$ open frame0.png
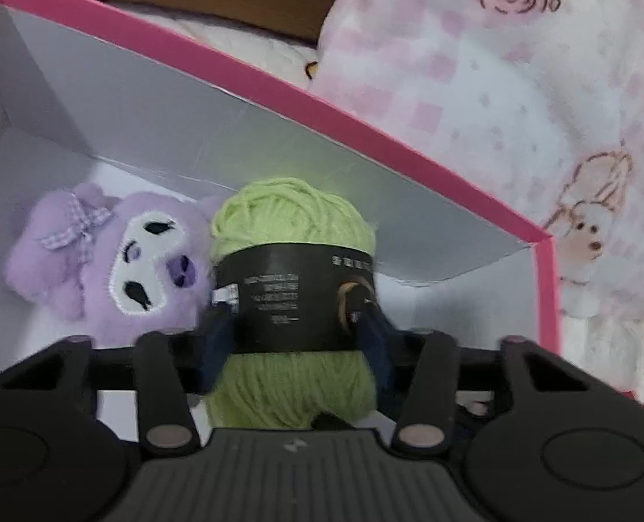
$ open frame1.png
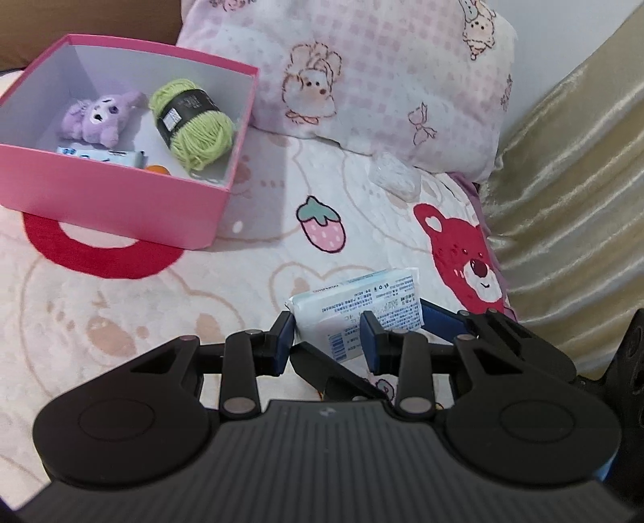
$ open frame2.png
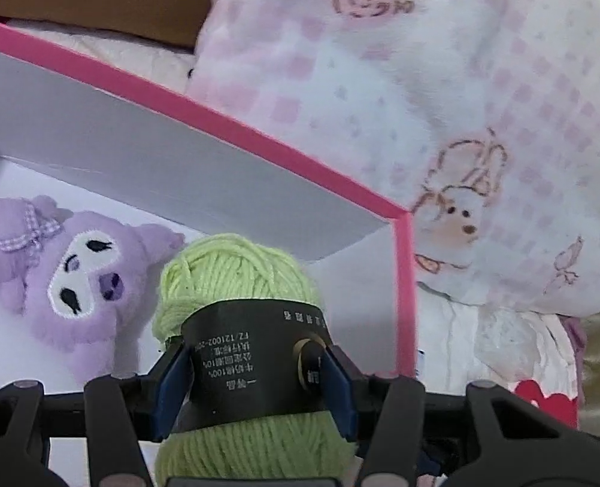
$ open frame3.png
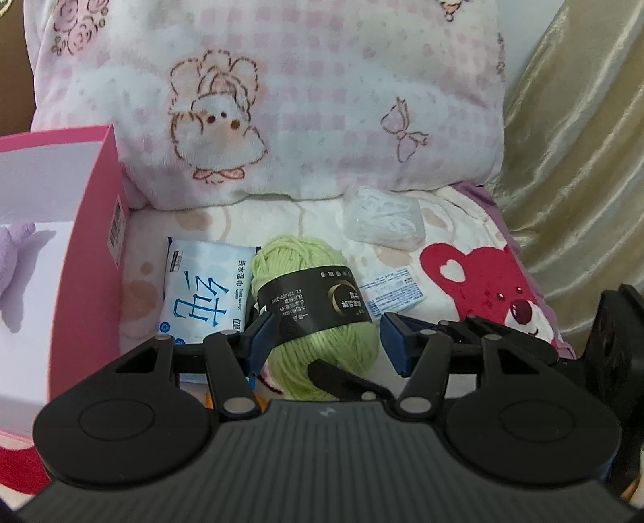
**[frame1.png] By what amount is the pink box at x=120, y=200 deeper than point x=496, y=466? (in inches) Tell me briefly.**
The pink box at x=120, y=200 sits 6.8 in further back.

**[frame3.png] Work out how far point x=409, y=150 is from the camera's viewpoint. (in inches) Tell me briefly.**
It's roughly 13.3 in from the lens.

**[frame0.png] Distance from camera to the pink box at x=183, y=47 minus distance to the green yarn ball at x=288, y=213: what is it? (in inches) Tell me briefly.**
Approximately -2.1 in.

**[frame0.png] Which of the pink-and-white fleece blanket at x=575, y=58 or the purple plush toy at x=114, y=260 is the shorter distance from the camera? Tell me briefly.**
The purple plush toy is closest.

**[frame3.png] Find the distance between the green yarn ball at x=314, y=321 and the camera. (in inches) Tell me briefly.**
Around 7.1 in.

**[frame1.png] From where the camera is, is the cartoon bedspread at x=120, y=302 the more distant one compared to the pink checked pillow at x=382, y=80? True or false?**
False

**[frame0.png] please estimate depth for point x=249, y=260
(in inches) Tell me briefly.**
It's roughly 6.7 in from the lens.

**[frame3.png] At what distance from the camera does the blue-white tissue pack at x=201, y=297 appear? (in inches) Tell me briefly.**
8.3 in from the camera.

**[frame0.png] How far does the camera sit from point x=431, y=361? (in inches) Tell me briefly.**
Approximately 3.6 in.

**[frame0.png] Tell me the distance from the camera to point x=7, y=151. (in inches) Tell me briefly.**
About 7.0 in.

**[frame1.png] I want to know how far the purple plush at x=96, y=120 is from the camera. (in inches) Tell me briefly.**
It's about 10.0 in away.

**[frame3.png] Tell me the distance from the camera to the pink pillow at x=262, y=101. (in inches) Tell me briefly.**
10.1 in or so.

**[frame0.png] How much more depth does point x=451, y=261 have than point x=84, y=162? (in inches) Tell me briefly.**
My estimate is 1.6 in.

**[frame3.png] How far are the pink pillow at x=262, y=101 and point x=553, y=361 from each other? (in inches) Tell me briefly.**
My estimate is 12.4 in.

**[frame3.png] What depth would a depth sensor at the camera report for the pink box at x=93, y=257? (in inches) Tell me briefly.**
Roughly 5.5 in from the viewpoint.

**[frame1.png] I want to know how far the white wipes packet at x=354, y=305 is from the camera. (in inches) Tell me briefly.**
6.3 in from the camera.

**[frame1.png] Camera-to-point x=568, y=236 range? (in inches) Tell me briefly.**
I'd say 23.6 in.

